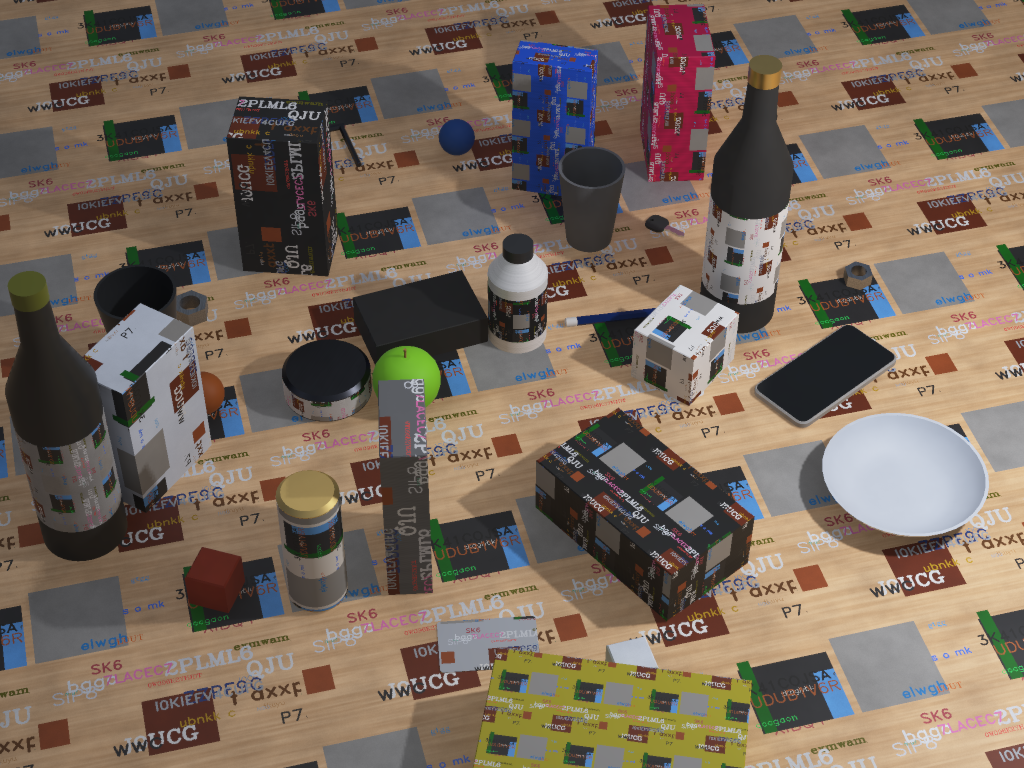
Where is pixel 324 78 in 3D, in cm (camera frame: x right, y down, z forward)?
(-21.7, -35.3, 221.3)

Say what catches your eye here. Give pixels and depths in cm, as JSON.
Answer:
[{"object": "bottle", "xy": [749, 205], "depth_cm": 180.0}]

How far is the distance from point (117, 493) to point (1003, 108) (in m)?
1.109

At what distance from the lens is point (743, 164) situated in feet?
5.839

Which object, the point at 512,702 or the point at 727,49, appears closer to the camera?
the point at 512,702

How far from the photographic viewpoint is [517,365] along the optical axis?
6.185 ft

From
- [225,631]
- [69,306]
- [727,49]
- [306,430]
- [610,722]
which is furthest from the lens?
[727,49]

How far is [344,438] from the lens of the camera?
1815 mm

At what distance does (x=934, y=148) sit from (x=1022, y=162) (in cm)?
9.6

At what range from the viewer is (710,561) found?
165.5 centimetres

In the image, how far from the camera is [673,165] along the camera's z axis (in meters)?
2.069

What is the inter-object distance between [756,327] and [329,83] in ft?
2.008

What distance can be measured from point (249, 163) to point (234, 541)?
38.8cm

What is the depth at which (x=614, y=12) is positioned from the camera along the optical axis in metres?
2.308

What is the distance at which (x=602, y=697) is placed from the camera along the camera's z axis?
1.538m

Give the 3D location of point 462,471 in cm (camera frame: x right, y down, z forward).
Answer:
(-4.6, 8.2, 178.7)

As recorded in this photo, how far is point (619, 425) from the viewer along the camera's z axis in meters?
1.740

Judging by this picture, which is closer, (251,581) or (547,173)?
(251,581)
